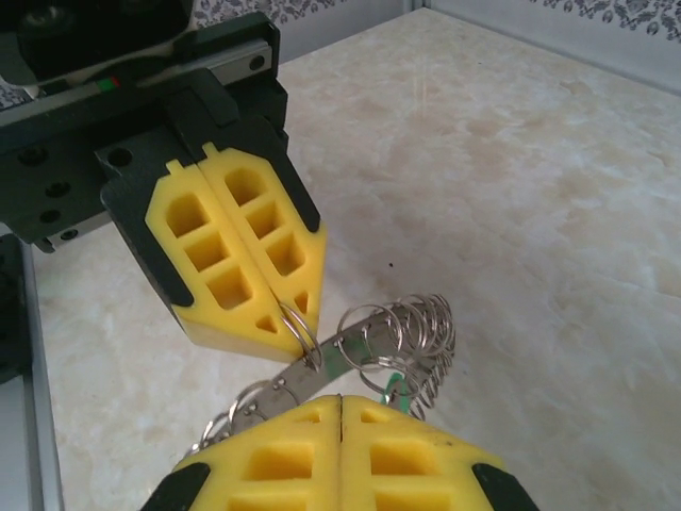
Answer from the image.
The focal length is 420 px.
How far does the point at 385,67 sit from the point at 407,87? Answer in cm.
7.4 cm
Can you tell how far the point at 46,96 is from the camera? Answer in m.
0.110 m
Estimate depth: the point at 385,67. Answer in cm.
62.1 cm
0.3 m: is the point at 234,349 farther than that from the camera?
no
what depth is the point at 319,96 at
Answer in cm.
59.0 cm
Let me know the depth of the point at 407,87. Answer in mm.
572 mm
